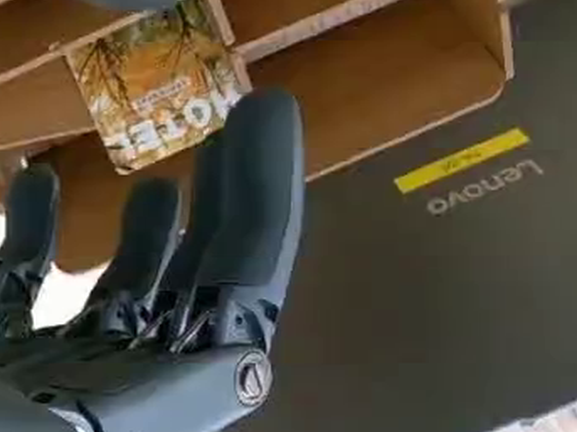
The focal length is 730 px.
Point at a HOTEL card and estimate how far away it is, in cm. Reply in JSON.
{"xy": [162, 101], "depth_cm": 26.8}
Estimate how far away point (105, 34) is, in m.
0.243
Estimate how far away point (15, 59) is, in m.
0.243
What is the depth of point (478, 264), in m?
0.343
